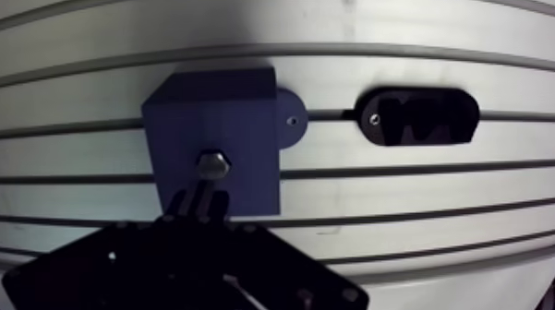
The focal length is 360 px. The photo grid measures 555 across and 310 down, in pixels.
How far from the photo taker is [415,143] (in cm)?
25.5

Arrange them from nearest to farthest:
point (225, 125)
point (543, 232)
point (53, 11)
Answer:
point (225, 125), point (53, 11), point (543, 232)

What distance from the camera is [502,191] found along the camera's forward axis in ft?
0.981

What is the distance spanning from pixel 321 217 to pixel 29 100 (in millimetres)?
276

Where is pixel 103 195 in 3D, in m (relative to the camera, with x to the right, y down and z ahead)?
(-0.156, 0.036, 0.290)

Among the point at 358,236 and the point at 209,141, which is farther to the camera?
the point at 358,236

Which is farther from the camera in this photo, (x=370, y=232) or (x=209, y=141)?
(x=370, y=232)

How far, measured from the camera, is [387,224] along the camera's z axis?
312 mm

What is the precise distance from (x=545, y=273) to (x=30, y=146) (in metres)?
0.605

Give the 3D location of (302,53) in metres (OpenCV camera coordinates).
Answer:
(0.018, -0.072, 0.243)

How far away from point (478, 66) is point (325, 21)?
0.130 metres

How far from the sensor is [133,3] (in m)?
0.217

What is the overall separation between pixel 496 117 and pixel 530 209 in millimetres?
135

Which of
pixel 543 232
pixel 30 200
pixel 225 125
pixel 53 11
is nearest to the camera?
pixel 225 125

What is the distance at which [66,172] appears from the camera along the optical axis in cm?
27.8

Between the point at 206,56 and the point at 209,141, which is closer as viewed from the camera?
the point at 209,141

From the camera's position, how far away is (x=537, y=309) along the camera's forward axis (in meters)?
0.390

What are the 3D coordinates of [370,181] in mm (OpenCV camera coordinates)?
(78, 22, 289)

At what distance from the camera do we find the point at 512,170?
28.9 centimetres

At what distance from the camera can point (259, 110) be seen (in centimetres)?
18.4

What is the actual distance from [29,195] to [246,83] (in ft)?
0.844

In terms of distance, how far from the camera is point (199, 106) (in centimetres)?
18.3

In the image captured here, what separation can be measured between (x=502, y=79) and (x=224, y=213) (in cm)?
24.8
